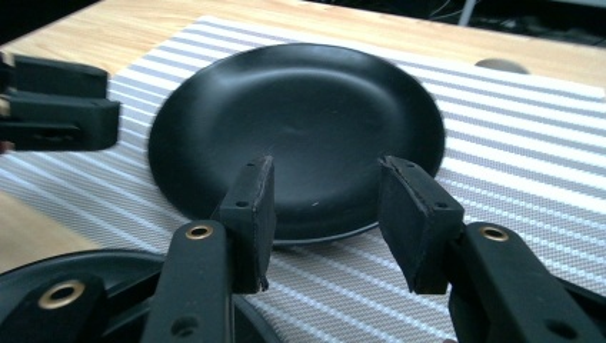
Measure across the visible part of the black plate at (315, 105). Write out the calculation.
Real size ≈ 20.1 cm
Edges: (149, 144), (443, 144)
Size in pixels = 443 − 149 = 294 px
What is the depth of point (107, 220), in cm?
20.8
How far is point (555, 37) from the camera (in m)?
1.51
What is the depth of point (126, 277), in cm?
15.0
